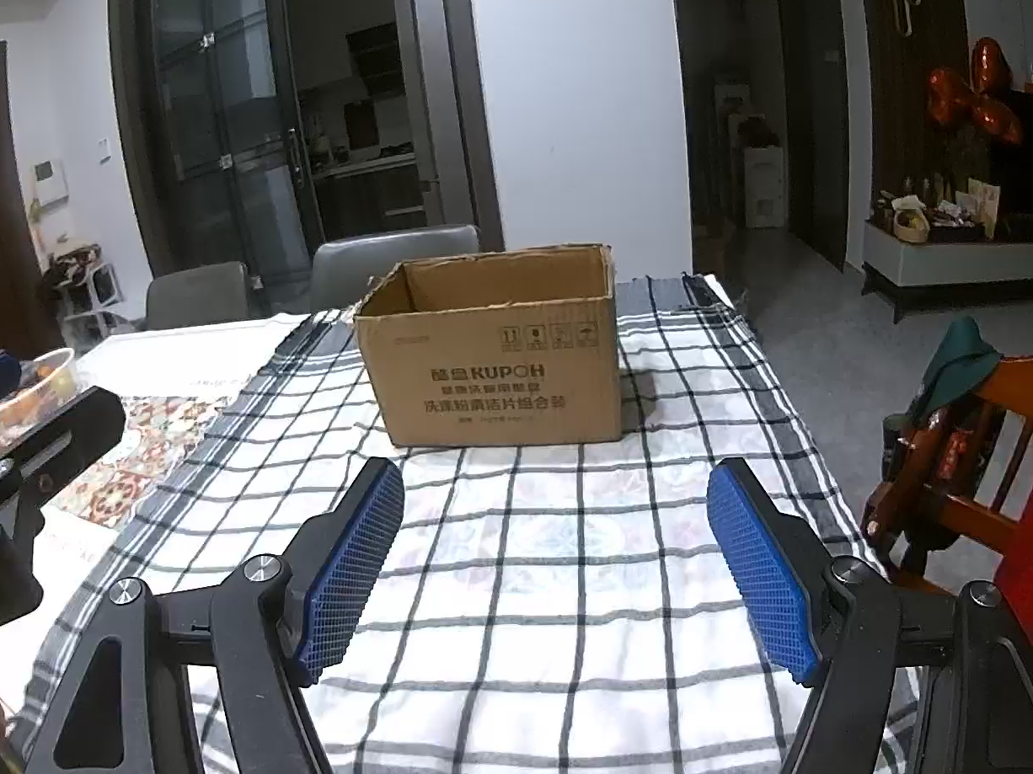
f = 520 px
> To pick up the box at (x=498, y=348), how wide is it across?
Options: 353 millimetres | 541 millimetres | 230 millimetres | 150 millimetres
230 millimetres
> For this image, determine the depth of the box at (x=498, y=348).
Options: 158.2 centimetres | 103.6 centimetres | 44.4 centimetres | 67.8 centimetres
44.4 centimetres
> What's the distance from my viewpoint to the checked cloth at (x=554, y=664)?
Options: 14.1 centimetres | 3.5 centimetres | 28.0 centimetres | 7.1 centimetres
28.0 centimetres
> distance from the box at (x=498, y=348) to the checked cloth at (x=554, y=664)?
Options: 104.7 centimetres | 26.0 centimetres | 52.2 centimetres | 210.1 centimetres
26.0 centimetres
